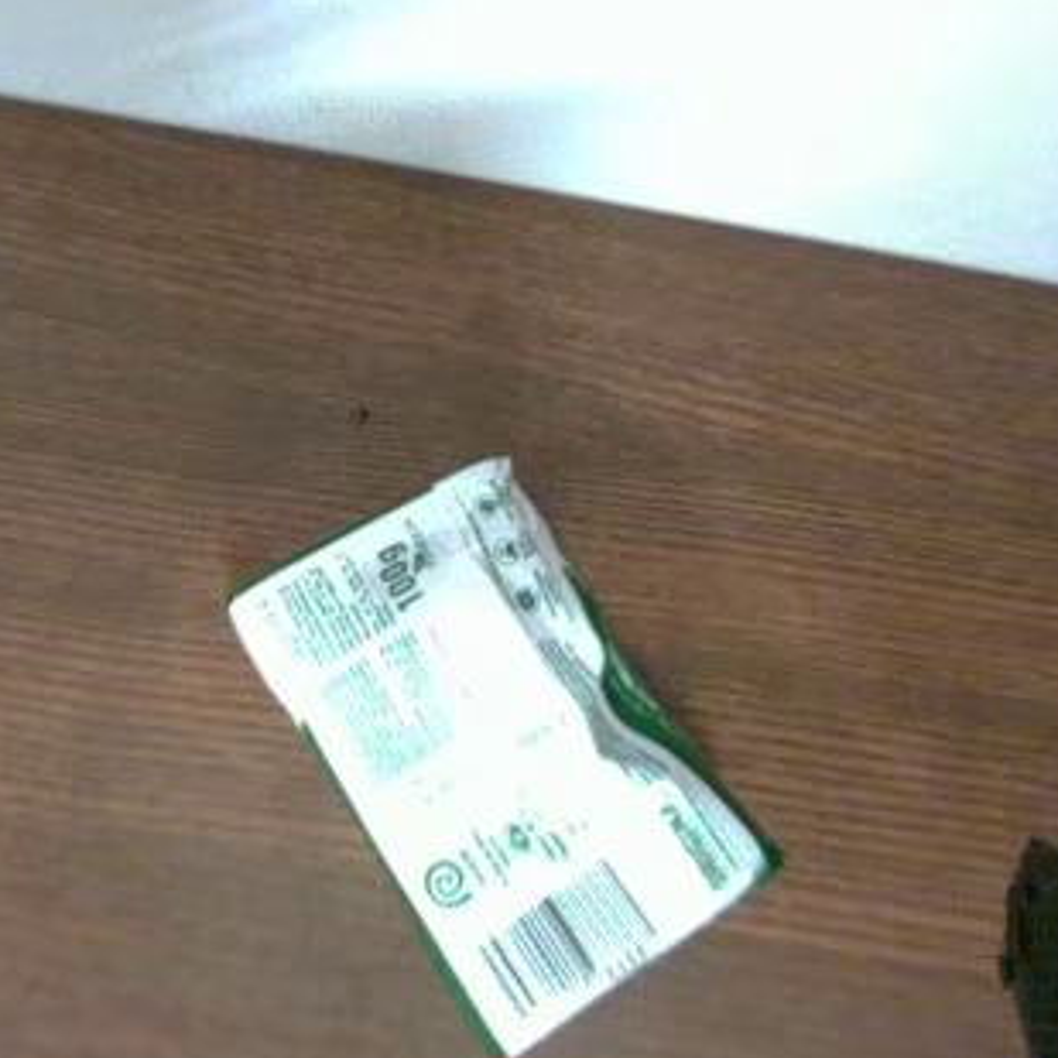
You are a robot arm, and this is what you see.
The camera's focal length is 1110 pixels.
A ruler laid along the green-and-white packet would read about eight centimetres.
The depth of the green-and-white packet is seventeen centimetres.
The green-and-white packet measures five centimetres across.
